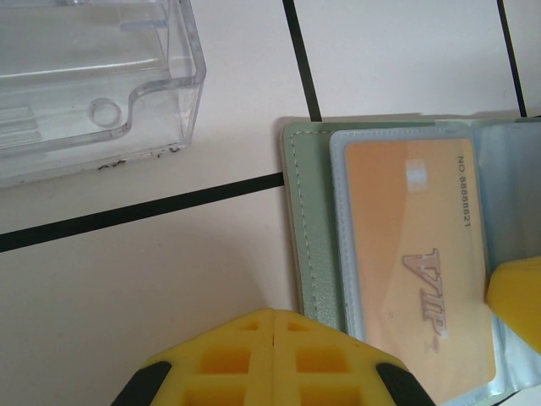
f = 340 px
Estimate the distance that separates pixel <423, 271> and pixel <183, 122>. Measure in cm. 8.6 cm
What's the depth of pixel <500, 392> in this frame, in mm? 118 mm
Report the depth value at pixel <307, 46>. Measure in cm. 10.5 cm
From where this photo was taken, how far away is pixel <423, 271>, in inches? 4.2 in
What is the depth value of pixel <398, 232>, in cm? 10.4 cm
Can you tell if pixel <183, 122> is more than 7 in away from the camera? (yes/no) no
